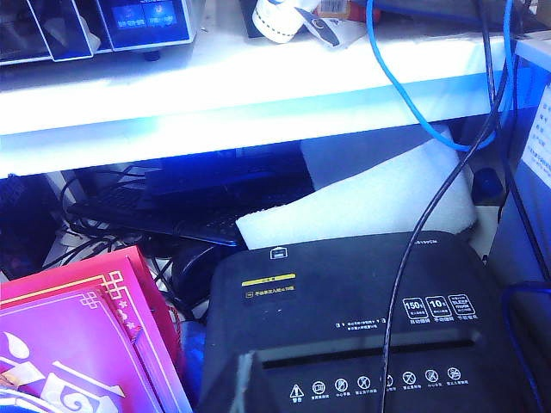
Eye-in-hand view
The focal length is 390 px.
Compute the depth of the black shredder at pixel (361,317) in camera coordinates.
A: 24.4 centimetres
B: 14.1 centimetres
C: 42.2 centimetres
C

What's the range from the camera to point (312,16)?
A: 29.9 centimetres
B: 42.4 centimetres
B

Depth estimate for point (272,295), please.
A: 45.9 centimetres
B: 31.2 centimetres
A

